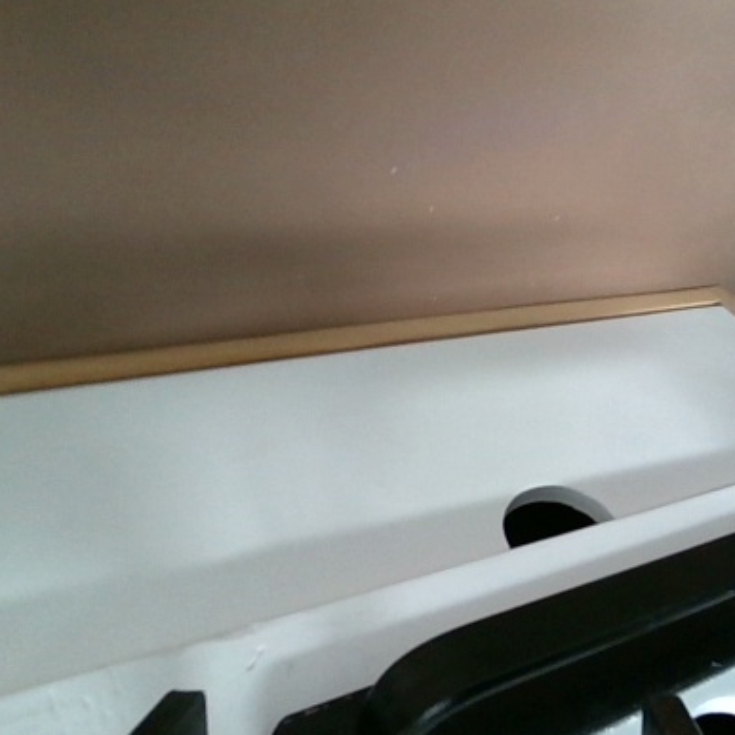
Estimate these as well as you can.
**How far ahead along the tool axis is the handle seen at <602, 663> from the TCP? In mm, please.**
16 mm

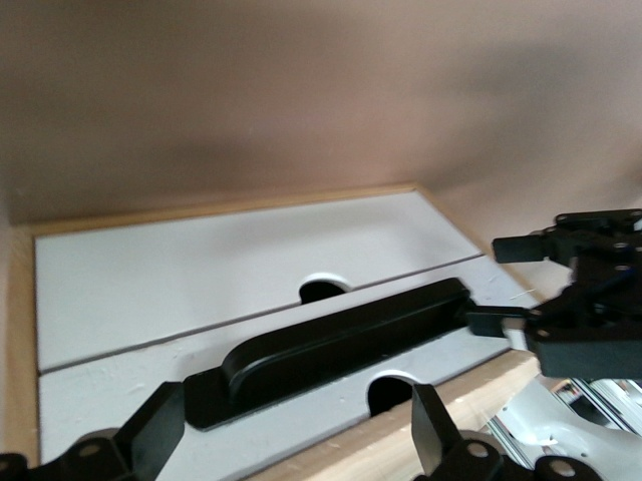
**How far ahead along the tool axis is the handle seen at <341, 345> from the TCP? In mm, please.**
49 mm

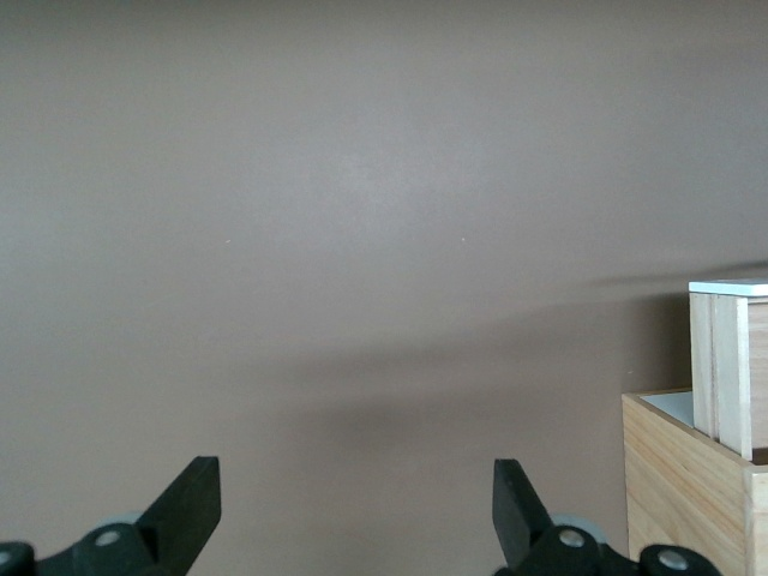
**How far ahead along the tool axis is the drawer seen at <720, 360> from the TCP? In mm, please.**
242 mm

